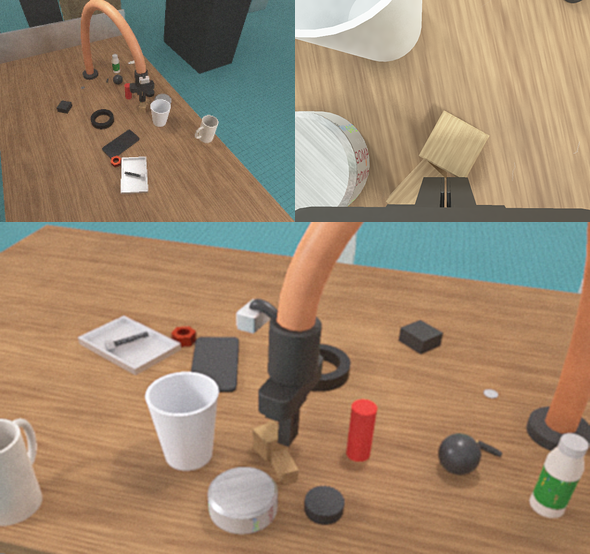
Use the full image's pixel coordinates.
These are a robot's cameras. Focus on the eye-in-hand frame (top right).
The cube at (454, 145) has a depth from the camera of 161 mm.
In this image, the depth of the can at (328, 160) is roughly 164 mm.
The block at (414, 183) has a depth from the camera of 178 mm.
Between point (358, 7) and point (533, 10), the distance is 144 mm.
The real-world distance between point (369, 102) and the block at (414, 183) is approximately 76 mm.
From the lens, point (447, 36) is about 197 mm away.
